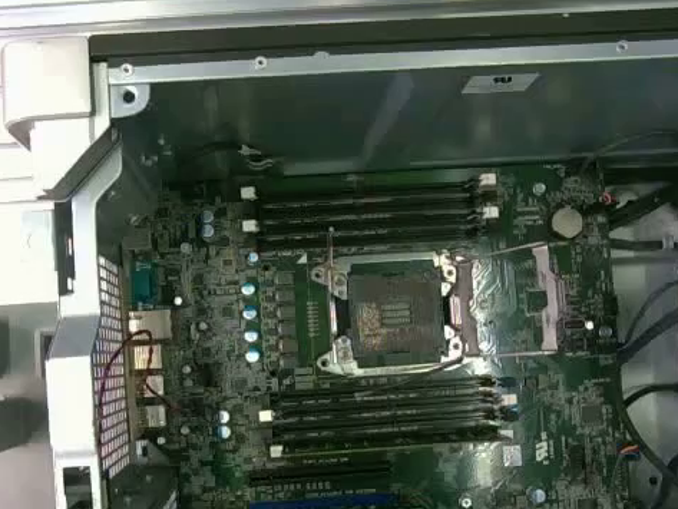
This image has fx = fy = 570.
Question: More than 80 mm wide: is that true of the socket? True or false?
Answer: False

